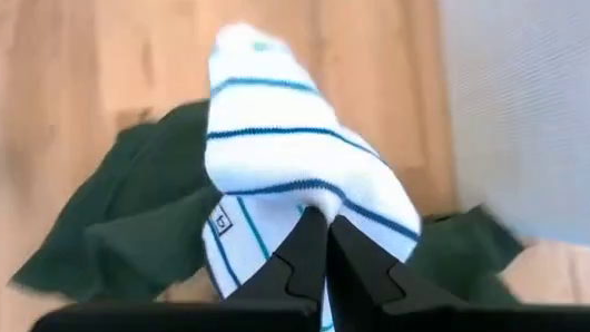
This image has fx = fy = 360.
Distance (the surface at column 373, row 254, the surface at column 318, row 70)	30.7 centimetres
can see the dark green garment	True
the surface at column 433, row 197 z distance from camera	37.3 centimetres
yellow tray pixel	Not in view
